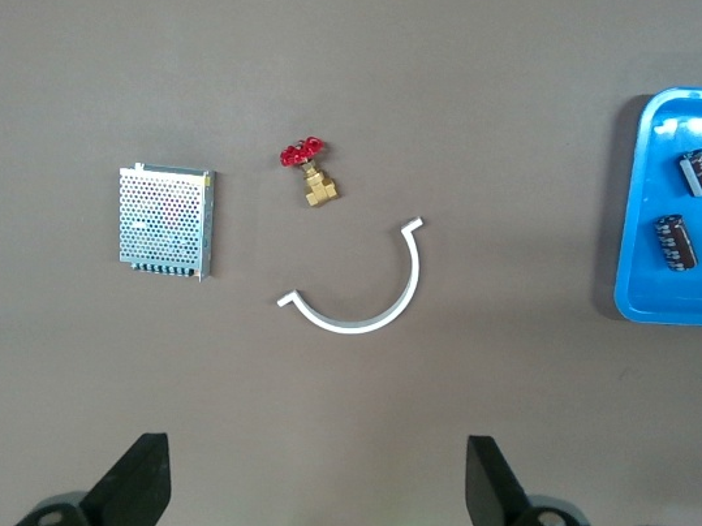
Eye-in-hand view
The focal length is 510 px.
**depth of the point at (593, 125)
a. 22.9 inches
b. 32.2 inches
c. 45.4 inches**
a

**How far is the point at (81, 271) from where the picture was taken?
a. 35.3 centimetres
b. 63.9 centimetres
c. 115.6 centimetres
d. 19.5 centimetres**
b

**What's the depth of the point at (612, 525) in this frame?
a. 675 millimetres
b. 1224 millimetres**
a

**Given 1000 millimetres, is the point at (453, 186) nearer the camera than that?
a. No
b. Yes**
b

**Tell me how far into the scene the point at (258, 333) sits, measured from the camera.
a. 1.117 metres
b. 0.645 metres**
b

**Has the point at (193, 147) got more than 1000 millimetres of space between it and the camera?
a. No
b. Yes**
a

